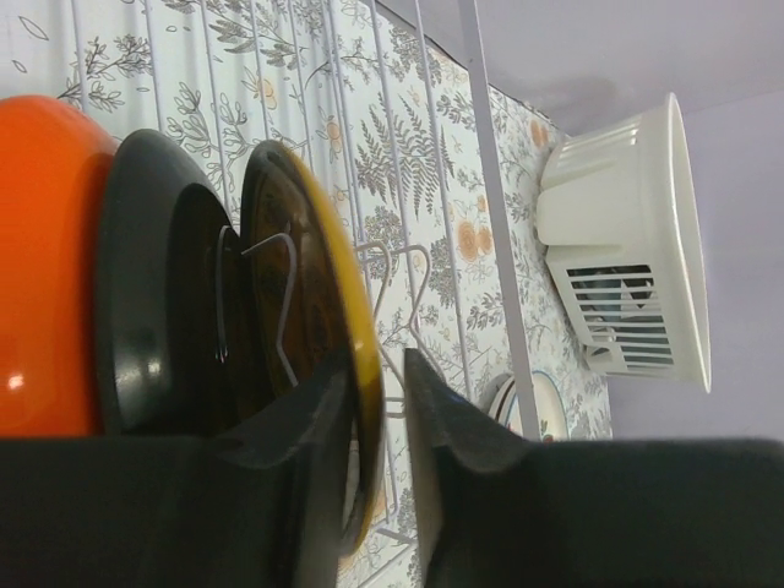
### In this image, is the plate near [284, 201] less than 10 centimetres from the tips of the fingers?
yes

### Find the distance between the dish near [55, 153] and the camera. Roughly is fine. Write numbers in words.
ten centimetres

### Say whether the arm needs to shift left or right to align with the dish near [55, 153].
left

